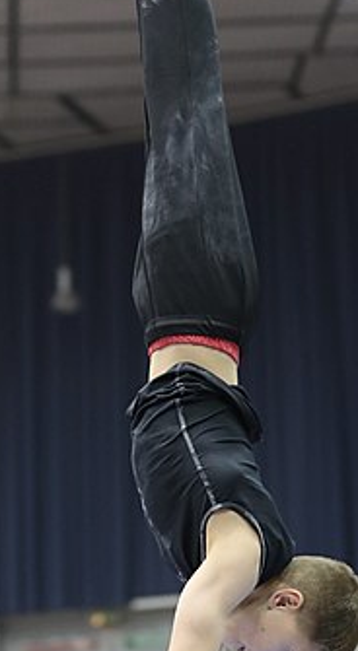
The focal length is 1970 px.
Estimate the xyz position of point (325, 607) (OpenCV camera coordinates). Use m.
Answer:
(0.32, 0.62, 4.34)

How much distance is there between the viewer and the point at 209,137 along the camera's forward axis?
15.9ft

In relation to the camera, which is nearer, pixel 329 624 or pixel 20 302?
pixel 329 624

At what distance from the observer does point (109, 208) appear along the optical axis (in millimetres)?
18240

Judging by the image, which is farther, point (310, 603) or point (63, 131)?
point (63, 131)

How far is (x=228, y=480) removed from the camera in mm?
4381

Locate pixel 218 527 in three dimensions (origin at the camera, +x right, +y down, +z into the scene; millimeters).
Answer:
(87, 439, 4277)

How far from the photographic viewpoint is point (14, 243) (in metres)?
18.4

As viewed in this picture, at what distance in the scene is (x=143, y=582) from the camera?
683 inches

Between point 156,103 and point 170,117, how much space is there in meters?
0.06

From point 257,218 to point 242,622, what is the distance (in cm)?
1336

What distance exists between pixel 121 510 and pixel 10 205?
3.20 m

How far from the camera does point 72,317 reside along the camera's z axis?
59.6ft

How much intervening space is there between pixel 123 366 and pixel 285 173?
2271 millimetres

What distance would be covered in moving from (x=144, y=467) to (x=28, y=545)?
13.1 m

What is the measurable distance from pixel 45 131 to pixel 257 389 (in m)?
3.22

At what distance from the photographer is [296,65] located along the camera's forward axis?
16948 millimetres

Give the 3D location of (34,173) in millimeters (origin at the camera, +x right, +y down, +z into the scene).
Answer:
(-1371, -1436, 18656)

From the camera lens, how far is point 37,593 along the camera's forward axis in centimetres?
1760

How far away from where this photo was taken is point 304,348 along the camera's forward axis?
1716cm

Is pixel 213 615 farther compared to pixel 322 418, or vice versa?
pixel 322 418
